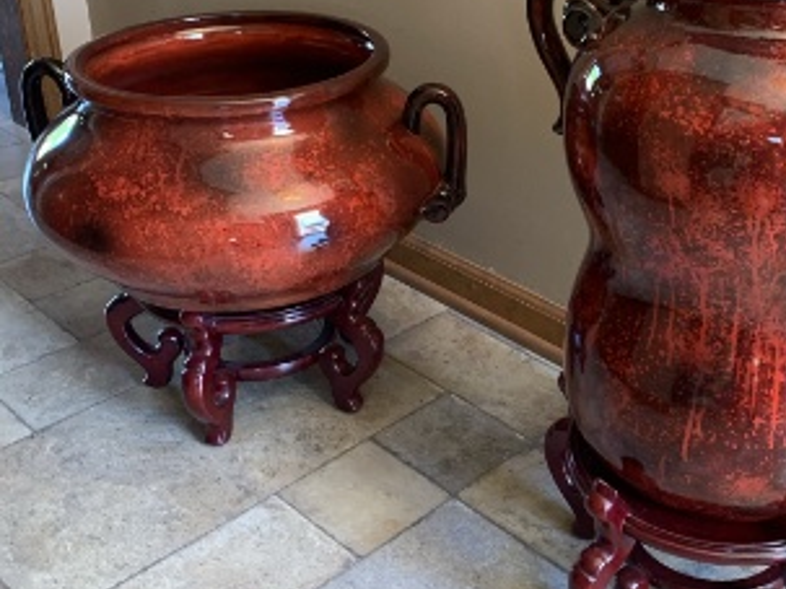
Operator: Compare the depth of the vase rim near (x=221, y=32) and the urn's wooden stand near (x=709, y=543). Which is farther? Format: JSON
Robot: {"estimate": "vase rim"}
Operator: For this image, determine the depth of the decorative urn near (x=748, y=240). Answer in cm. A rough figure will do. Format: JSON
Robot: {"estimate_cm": 134}
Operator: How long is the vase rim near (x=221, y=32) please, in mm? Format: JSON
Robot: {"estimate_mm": 413}
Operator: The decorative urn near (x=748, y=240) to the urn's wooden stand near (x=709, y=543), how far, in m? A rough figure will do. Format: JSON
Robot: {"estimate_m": 0.35}
